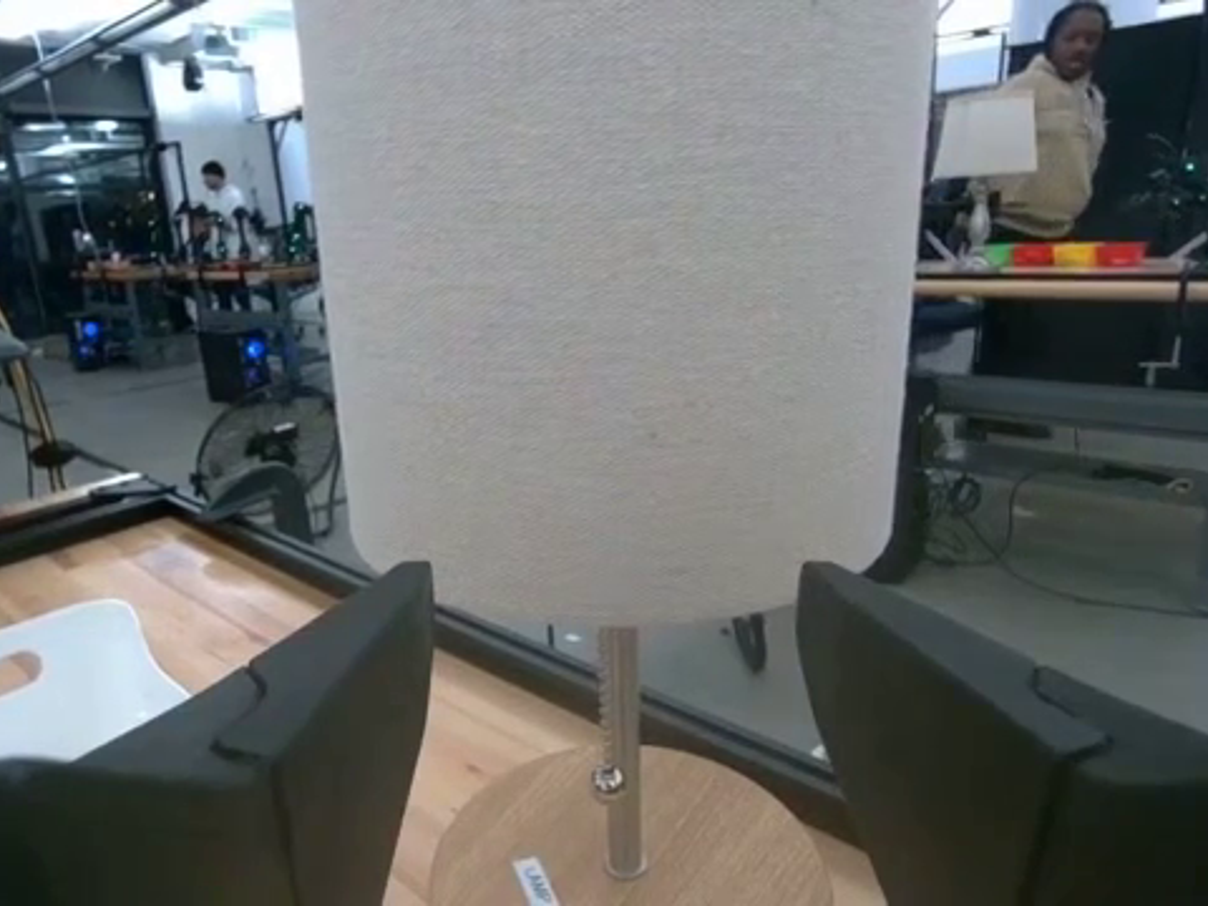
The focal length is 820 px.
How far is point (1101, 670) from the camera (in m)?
1.690
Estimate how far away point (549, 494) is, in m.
0.191
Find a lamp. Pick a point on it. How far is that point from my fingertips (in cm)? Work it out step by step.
Where the fingertips would meet: at (629, 595), depth ≈ 10.9 cm
Lamp: at (615, 174), depth ≈ 17.1 cm
Forward = object depth - fingertip depth = 17.1 - 10.9 = 6.2 cm
Right of the fingertips ≈ 0.3 cm
Down from the fingertips ≈ -7.8 cm
Distance = √(forward² + right² + down²) = √(6.2² + 0.3² + (-7.8)²) = 10.0 cm
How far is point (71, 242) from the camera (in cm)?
457.8
